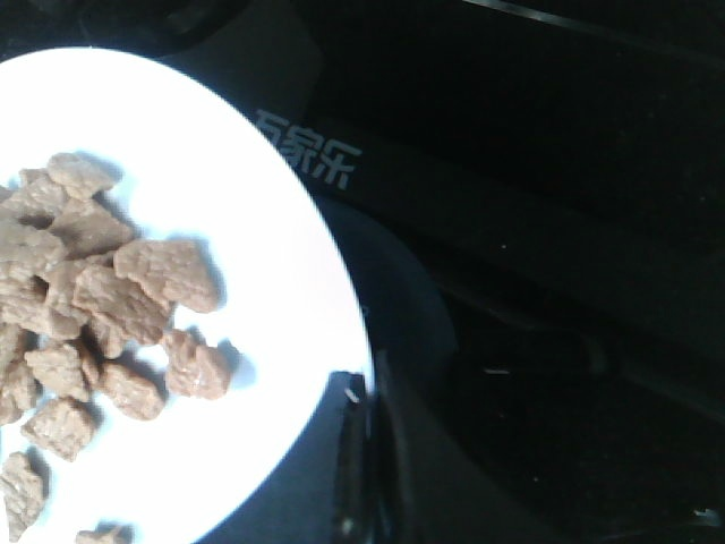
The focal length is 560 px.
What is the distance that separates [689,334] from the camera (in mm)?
156

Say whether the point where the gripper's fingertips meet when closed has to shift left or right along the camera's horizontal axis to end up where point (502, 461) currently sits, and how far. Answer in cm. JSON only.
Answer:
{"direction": "right", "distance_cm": 3.9}

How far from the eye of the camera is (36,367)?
5.65 inches

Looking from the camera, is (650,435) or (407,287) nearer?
(650,435)

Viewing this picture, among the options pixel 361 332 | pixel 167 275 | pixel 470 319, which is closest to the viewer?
pixel 361 332

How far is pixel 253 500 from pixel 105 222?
98 mm

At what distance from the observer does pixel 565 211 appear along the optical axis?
0.171m

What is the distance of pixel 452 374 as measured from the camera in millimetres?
173

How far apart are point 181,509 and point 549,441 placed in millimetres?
103

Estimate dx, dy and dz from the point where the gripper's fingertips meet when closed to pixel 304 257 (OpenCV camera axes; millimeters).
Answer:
(-15, -32, 6)

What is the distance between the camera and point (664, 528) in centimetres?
15.0

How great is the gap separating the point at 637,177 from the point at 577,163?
17 millimetres

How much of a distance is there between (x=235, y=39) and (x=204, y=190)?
105mm

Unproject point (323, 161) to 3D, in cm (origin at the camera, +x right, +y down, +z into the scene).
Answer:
(-1.2, -3.4, 19.6)

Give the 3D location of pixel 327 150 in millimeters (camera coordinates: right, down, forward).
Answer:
(-11, -38, 196)

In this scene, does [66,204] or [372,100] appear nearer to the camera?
[66,204]

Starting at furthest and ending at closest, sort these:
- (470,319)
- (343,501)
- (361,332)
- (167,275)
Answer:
(470,319) > (167,275) > (361,332) > (343,501)

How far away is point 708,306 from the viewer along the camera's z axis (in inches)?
6.12

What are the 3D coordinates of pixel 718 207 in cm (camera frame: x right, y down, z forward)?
(10.1, -1.4, 15.9)

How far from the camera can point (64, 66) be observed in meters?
0.130

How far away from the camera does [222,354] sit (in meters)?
0.141

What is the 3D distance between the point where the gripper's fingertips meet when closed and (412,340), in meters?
0.062

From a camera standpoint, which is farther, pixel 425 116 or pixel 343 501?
pixel 425 116

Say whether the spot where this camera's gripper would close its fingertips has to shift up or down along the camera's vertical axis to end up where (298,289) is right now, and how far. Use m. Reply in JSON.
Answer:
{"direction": "up", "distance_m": 0.025}

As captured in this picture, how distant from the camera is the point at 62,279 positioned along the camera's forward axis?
0.460ft

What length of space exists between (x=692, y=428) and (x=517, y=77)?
0.376 feet

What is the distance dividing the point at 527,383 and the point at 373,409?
0.081 m
